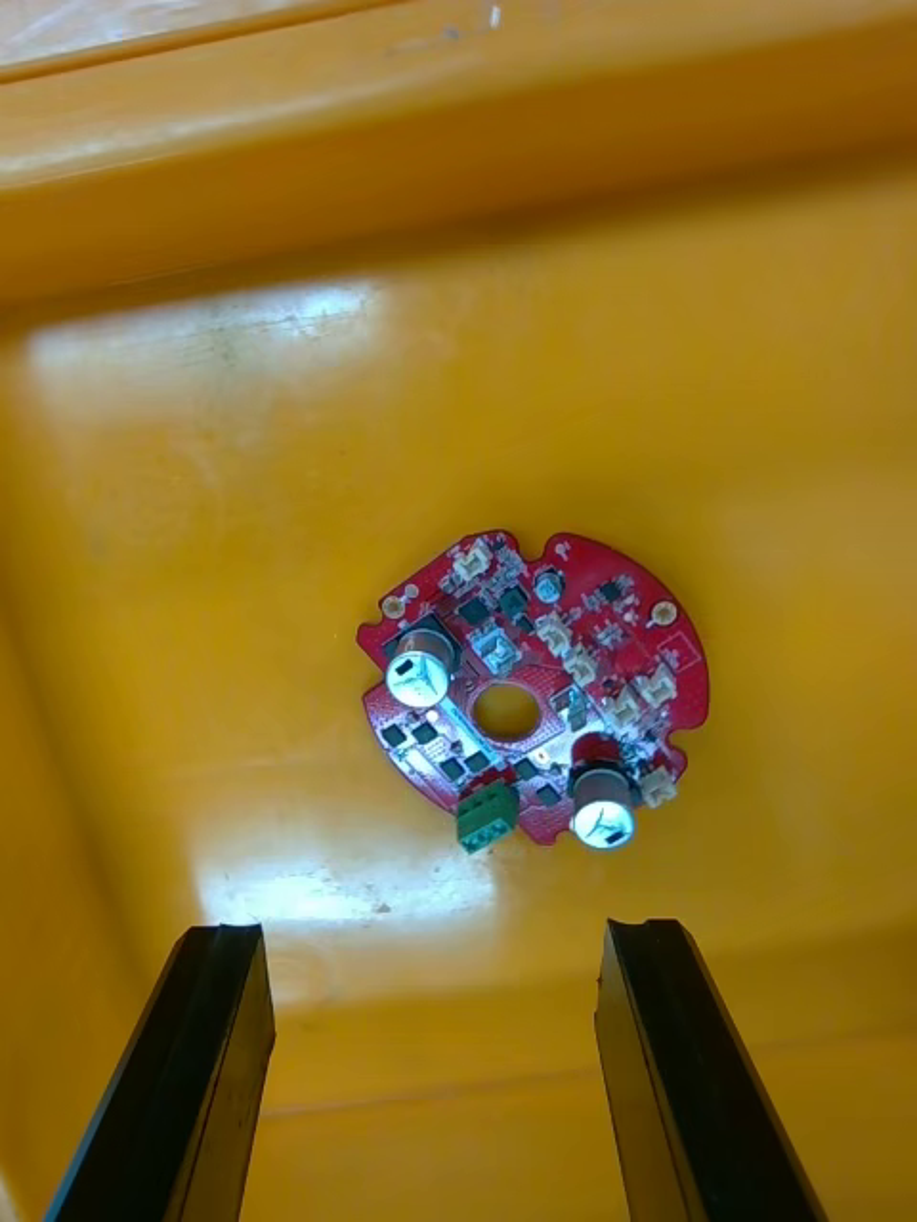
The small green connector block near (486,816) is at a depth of 20.5cm.
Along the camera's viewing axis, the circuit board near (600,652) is 19.3cm out.
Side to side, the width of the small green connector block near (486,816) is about 2.0cm.
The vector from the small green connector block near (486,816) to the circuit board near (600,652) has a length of 5.5cm.
